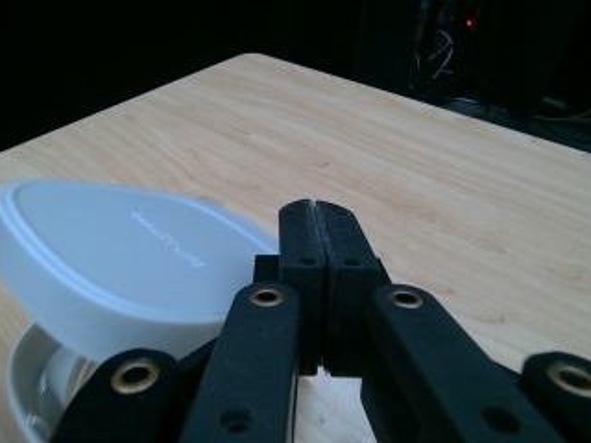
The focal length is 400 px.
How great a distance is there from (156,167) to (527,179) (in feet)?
1.094

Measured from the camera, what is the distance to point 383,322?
2.68 inches

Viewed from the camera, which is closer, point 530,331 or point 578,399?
point 578,399

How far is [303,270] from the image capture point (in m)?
0.079

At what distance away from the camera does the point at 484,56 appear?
5.048 ft

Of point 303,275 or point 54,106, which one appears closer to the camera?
point 303,275

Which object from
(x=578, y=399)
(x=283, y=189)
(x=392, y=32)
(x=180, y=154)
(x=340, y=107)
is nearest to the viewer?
(x=578, y=399)

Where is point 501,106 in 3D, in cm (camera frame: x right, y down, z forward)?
(74.5, -41.9, 147.4)

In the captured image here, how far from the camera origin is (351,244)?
3.44 inches

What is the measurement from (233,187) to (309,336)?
27.8 centimetres

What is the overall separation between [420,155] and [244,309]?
34.6 cm

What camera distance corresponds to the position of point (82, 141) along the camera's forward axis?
0.410 meters

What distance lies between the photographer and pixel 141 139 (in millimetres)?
411

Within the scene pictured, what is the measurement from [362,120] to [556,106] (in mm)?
1645

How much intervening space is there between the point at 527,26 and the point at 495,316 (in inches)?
54.43

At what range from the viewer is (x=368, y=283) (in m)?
0.079

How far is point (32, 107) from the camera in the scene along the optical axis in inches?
26.45

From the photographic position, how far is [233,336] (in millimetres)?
62

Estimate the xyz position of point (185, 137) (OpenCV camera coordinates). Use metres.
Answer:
(-0.115, -0.088, 0.412)

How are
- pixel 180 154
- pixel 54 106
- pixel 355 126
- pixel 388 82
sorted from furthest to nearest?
pixel 388 82, pixel 54 106, pixel 355 126, pixel 180 154

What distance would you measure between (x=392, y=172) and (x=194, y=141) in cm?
19.9

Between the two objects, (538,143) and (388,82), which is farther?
(388,82)

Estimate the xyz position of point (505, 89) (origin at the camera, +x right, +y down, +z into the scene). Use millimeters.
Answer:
(740, -468, 1438)
